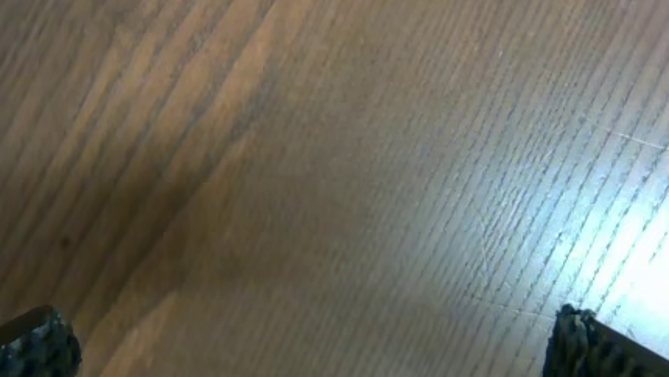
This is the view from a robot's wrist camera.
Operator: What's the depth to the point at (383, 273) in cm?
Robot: 21.5
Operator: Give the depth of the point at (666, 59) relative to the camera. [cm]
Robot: 22.0
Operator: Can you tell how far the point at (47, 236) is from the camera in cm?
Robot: 20.7
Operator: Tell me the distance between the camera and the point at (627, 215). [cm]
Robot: 22.0
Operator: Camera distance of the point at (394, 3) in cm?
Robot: 21.3
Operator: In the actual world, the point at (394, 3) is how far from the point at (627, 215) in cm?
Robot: 13.5
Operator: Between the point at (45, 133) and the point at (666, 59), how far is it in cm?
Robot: 26.8
